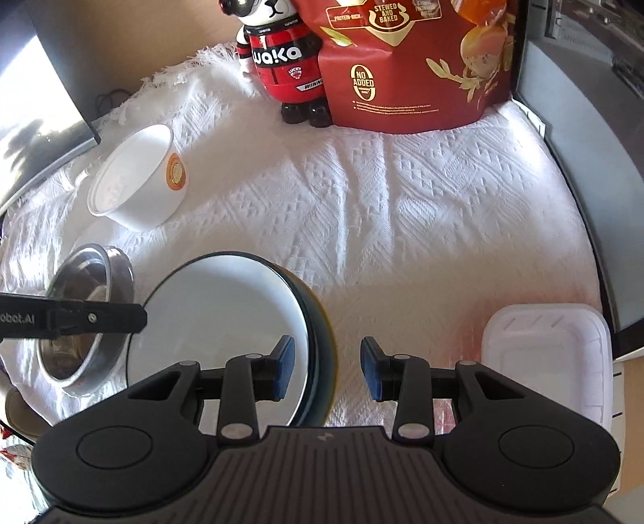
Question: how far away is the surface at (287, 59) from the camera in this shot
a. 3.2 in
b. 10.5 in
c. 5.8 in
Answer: b

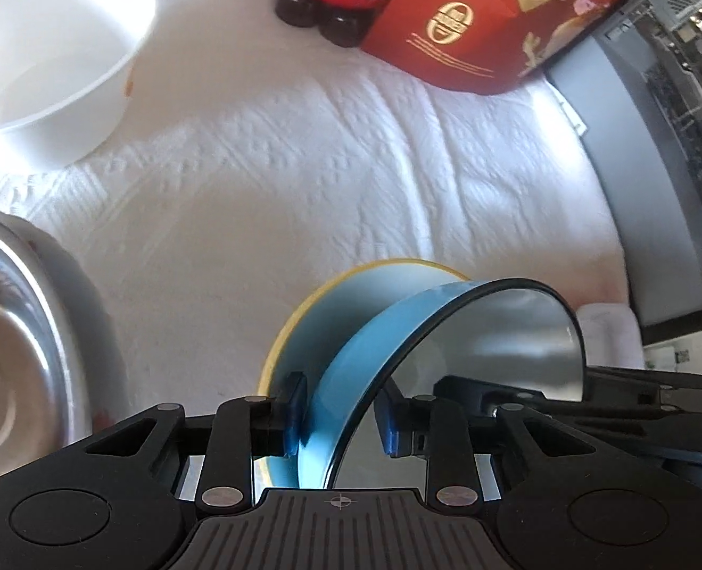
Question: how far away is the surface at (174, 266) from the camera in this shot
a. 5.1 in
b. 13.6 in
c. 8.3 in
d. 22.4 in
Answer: c

